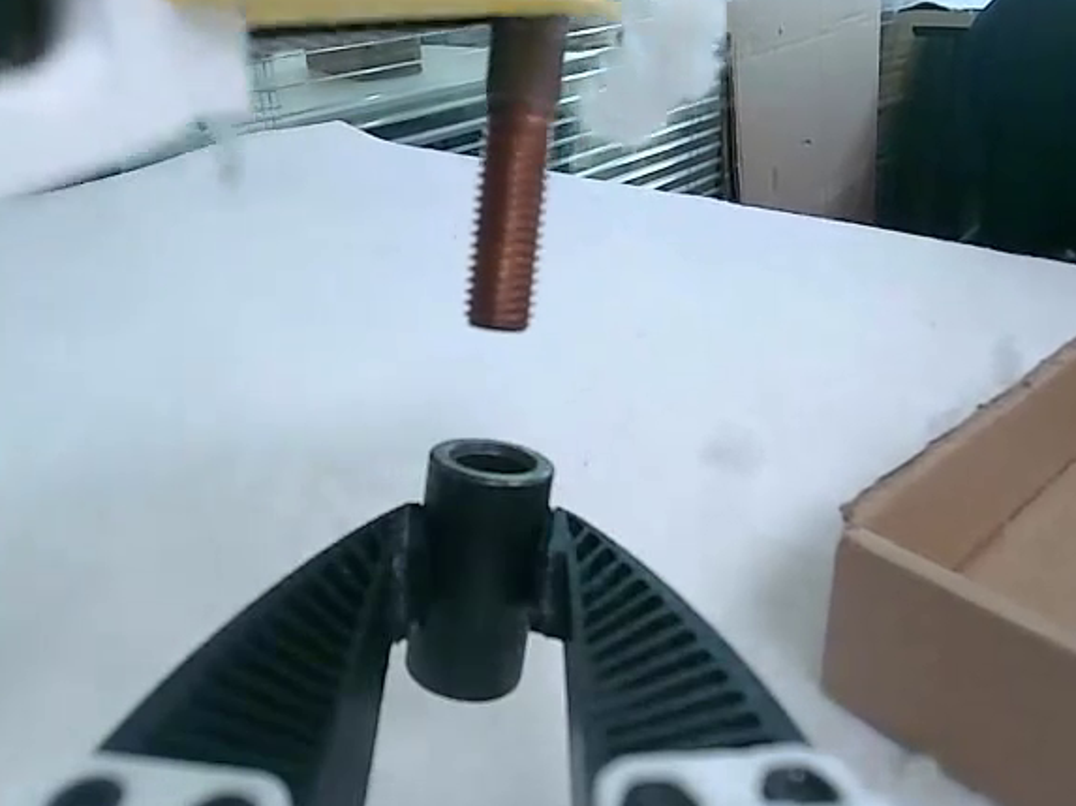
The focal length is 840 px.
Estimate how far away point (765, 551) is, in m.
0.218
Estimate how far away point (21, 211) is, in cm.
53.4
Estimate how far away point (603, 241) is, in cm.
42.4
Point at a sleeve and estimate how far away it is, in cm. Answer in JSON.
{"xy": [481, 572], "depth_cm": 12.0}
